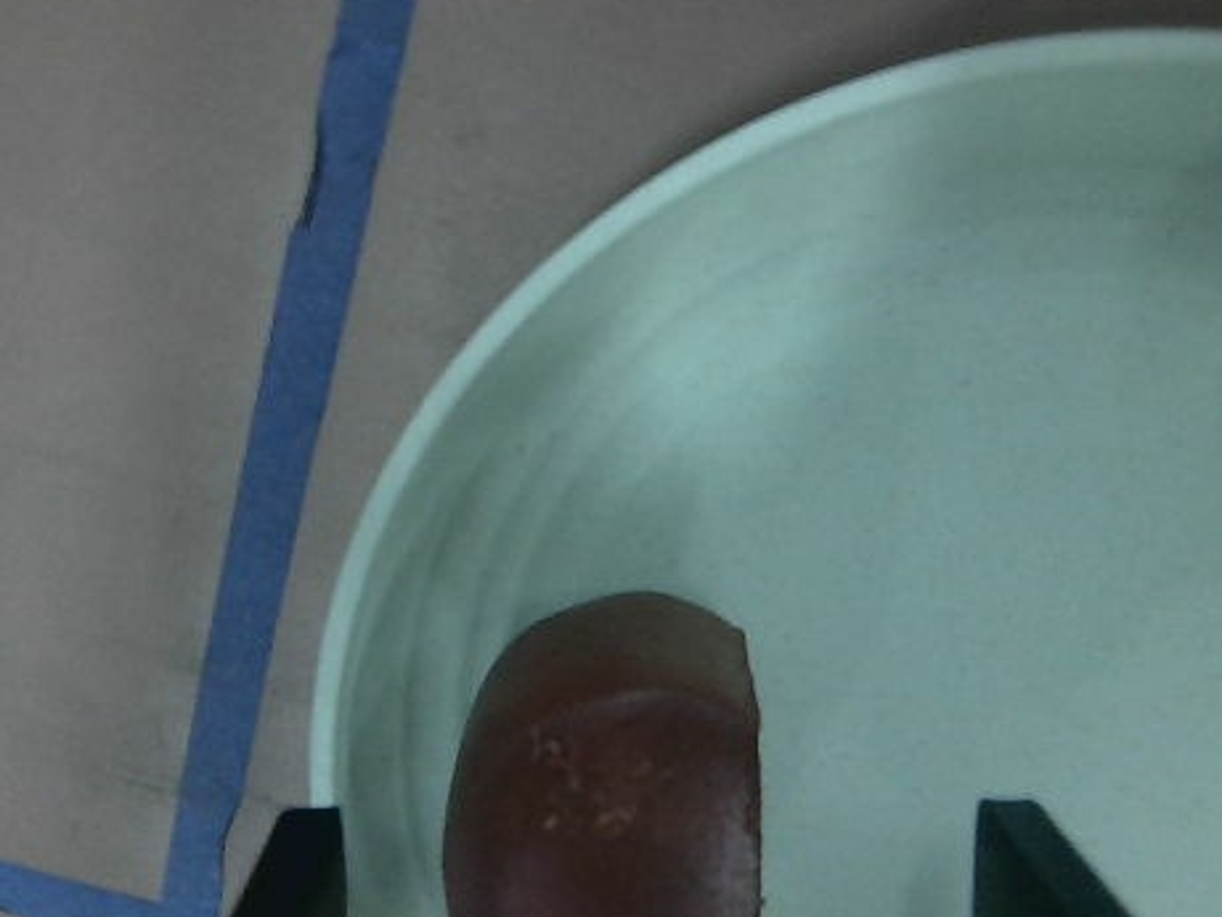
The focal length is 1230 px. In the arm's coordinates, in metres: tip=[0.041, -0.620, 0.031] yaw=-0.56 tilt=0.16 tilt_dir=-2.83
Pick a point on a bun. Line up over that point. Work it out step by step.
Bun: pixel (605, 817)
Where the gripper would land: (653, 849)
Offset right in the picture ≈ -0.005 m
Offset up in the picture ≈ 0.012 m
Picture right, in the arm's axes = (cos(yaw), sin(yaw)) = (cos(-0.56), sin(-0.56)) = (0.847, -0.531)
Picture up, in the arm's axes = (-sin(yaw), cos(yaw)) = (0.531, 0.847)
Move = offset right × picture right + offset up × picture up = -0.005 × (0.847, -0.531) + 0.012 × (0.531, 0.847) = (0.002, 0.013) m
Target = tip + move = (0.041, -0.620) + (0.002, 0.013) = (0.043, -0.607) m
Length of the move = √(0.002² + 0.013²) = 0.013 m
Lined up before the move (within 0.02 m)? 0.013 < 0.02, so yes
